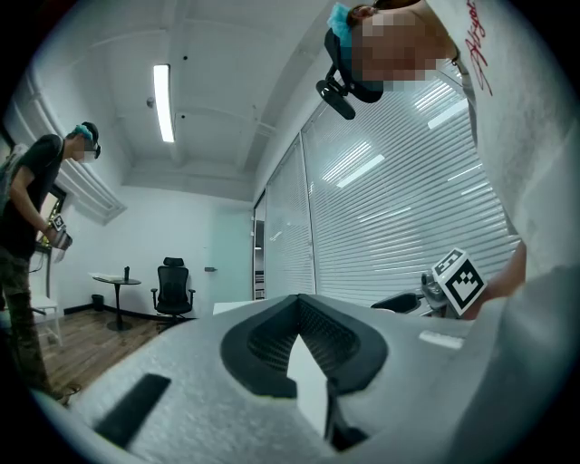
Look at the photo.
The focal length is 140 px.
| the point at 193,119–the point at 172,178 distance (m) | 1.4 |
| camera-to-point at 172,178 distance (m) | 2.4 |
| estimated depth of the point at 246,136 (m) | 2.4 |
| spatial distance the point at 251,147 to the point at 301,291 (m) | 3.2 |
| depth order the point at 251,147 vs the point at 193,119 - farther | point at 251,147 |
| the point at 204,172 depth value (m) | 2.8 |
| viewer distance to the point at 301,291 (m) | 1.0 |
